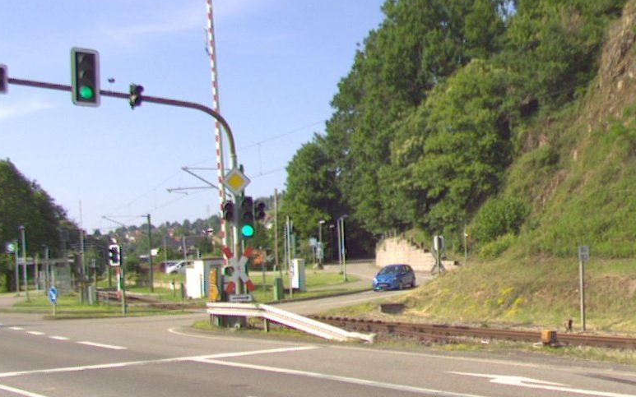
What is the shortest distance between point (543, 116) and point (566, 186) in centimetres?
996

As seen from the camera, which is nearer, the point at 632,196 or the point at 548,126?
the point at 632,196

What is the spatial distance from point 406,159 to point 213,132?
4979cm

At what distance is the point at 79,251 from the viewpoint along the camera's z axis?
52.8 metres

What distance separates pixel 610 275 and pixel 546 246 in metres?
5.42

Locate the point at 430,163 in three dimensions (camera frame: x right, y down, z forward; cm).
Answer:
(1027, -307, 7369)

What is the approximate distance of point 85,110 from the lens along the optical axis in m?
21.7

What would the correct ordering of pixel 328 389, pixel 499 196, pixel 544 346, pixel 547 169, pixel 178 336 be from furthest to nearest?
1. pixel 499 196
2. pixel 547 169
3. pixel 178 336
4. pixel 544 346
5. pixel 328 389

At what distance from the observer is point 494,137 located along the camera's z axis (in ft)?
234

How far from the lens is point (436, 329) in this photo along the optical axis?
3010cm

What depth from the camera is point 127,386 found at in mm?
14160

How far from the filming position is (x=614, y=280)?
25.4 meters

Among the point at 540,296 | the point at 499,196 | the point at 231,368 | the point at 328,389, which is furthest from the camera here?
the point at 499,196

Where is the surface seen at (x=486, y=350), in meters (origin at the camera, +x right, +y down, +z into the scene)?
(4.16, 3.63, 19.68)

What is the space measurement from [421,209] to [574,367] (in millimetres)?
61573

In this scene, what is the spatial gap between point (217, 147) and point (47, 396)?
13272 millimetres

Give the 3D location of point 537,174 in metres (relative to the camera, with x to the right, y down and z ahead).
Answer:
(17.34, -1.94, 63.43)

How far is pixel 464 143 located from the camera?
68836 mm

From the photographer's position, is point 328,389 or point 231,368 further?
point 231,368

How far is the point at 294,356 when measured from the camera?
744 inches

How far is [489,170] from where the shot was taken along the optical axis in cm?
6815

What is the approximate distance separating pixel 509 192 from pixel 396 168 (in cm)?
1330
